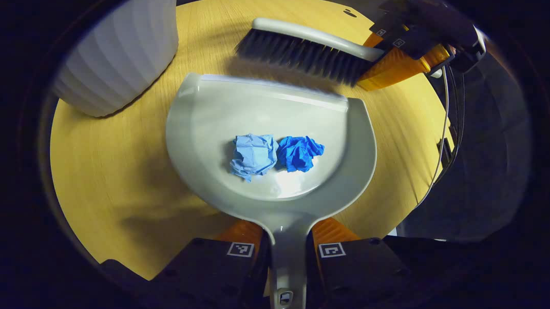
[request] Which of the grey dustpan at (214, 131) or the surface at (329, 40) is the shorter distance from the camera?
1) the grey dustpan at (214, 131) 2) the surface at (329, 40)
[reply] 2
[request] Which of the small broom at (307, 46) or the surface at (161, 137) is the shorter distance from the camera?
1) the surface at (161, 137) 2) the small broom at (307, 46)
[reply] 2
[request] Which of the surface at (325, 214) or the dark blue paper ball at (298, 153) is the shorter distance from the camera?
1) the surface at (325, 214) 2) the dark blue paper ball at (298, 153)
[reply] 1
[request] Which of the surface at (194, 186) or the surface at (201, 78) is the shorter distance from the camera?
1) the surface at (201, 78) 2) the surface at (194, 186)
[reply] 2
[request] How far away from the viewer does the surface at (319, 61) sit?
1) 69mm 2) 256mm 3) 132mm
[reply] 3
